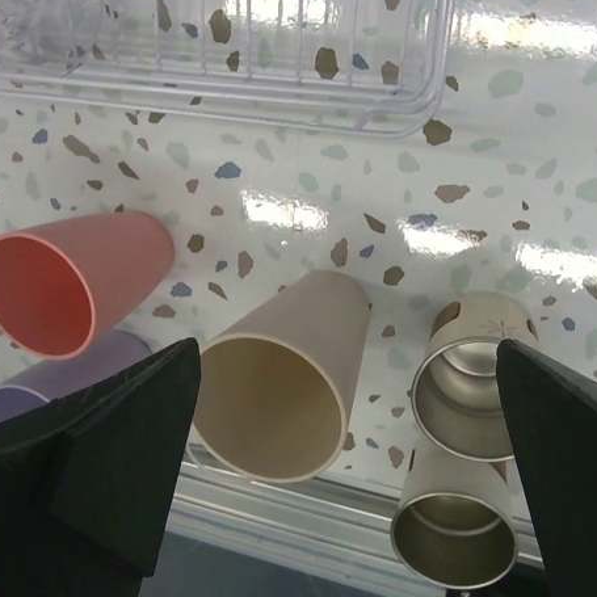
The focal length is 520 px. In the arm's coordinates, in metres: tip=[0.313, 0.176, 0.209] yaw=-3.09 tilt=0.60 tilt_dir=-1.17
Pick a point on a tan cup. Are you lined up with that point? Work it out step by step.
Tan cup: pixel (455, 403)
Where the gripper would land, going straight down: (420, 222)
Gap right in the picture ≈ 0.031 m
Gap up in the picture ≈ -0.110 m
Picture right, in the arm's axes = (cos(yaw), sin(yaw)) = (cos(-3.09), sin(-3.09)) = (-0.999, -0.052)
Picture up, in the arm's axes = (-sin(yaw), cos(yaw)) = (0.052, -0.999)
Move = gap right × picture right + gap up × picture up = 0.031 × (-0.999, -0.052) + (-0.110) × (0.052, -0.999) = (-0.037, 0.108) m
New position = tip + move = (0.313, 0.176) + (-0.037, 0.108) = (0.276, 0.284) m
Length of the move = √((-0.037)² + 0.108²) = 0.114 m
Lined up (within 0.02 m)? 0.114 ≥ 0.02, so no
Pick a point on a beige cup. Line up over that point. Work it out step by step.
Beige cup: pixel (453, 534)
Where the gripper would land, going straight down: (420, 222)
Gap right in the picture ≈ 0.036 m
Gap up in the picture ≈ -0.215 m
Picture right, in the arm's axes = (cos(yaw), sin(yaw)) = (cos(-3.09), sin(-3.09)) = (-0.999, -0.052)
Picture up, in the arm's axes = (-sin(yaw), cos(yaw)) = (0.052, -0.999)
Move = gap right × picture right + gap up × picture up = 0.036 × (-0.999, -0.052) + (-0.215) × (0.052, -0.999) = (-0.047, 0.213) m
New position = tip + move = (0.313, 0.176) + (-0.047, 0.213) = (0.266, 0.389) m
Length of the move = √((-0.047)² + 0.213²) = 0.218 m
Lined up before the move (within 0.02 m)? 0.218 ≥ 0.02, so no
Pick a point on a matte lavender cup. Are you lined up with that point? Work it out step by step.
Matte lavender cup: pixel (47, 381)
Where the gripper would land, going straight down: (420, 222)
Gap right in the picture ≈ -0.226 m
Gap up in the picture ≈ -0.095 m
Picture right, in the arm's axes = (cos(yaw), sin(yaw)) = (cos(-3.09), sin(-3.09)) = (-0.999, -0.052)
Picture up, in the arm's axes = (-sin(yaw), cos(yaw)) = (0.052, -0.999)
Move = gap right × picture right + gap up × picture up = -0.226 × (-0.999, -0.052) + (-0.095) × (0.052, -0.999) = (0.221, 0.107) m
New position = tip + move = (0.313, 0.176) + (0.221, 0.107) = (0.534, 0.283) m
Length of the move = √(0.221² + 0.107²) = 0.246 m
Lined up (within 0.02 m)? 0.246 ≥ 0.02, so no
